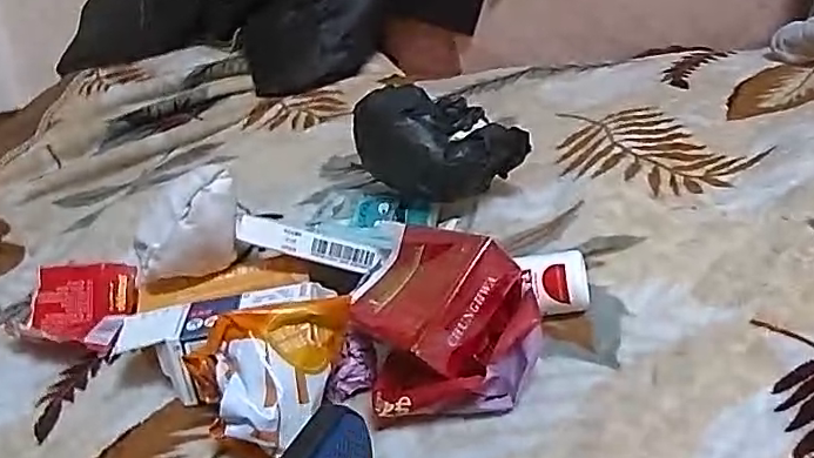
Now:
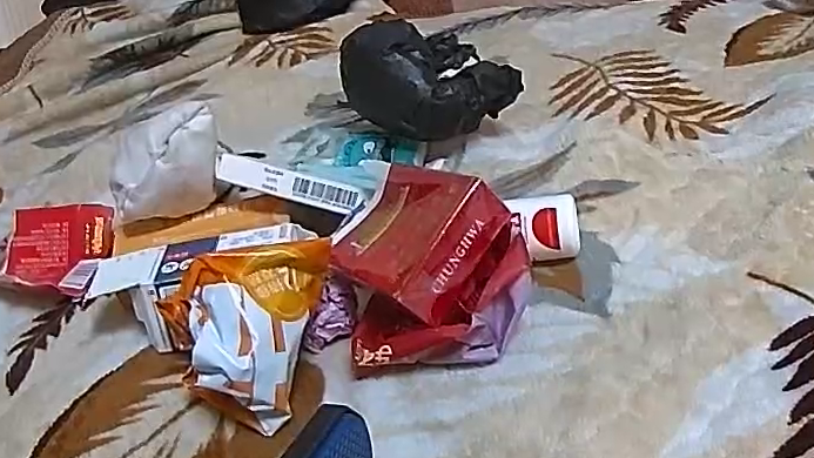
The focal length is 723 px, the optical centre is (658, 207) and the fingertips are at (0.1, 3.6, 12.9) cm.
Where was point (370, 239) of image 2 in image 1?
[387, 297]
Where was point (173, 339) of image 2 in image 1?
[198, 393]
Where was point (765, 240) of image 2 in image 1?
[767, 287]
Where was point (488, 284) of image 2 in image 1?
[501, 338]
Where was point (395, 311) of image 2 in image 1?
[413, 365]
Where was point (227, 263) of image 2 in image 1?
[251, 320]
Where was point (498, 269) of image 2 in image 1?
[510, 323]
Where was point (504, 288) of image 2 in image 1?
[517, 341]
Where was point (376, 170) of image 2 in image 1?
[391, 231]
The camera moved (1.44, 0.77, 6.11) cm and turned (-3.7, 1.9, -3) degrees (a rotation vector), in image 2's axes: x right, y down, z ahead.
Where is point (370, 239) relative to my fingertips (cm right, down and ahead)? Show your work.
Match in image 1: (387, 297)
Lens distortion: too large to triangulate
Depth ≈ 27.2 cm
Right of the camera ≈ -11.5 cm
Down from the camera ≈ 1.3 cm
Offset = (right, down, depth) − fingertips = (-11.5, 1.3, 27.2) − (0.1, 3.6, 12.9) = (-11.6, -2.3, 14.3) cm
Would the fingertips close on that exact spot? no
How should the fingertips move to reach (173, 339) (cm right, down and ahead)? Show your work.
Match in image 1: (198, 393)
Lens distortion: too large to triangulate
Depth ≈ 26.8 cm
Right of the camera ≈ -21.8 cm
Down from the camera ≈ 5.9 cm
Offset = (right, down, depth) − fingertips = (-21.8, 5.9, 26.8) − (0.1, 3.6, 12.9) = (-21.9, 2.3, 13.9) cm
Would the fingertips close on that exact spot? no
